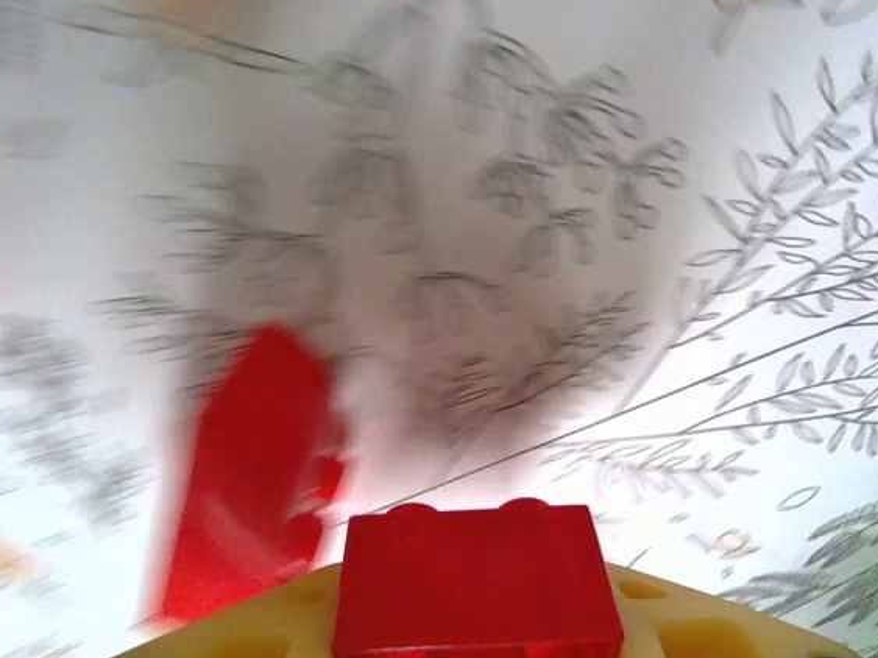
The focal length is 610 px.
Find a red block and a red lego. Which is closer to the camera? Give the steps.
Red block: at (481, 622), depth ~ 6.5 cm
Red lego: at (269, 440), depth ~ 10.0 cm
Compare the depths: 6.5 < 10.0
Closer: red block
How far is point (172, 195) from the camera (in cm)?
9.9
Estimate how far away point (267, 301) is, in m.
0.108
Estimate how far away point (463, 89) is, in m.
0.089
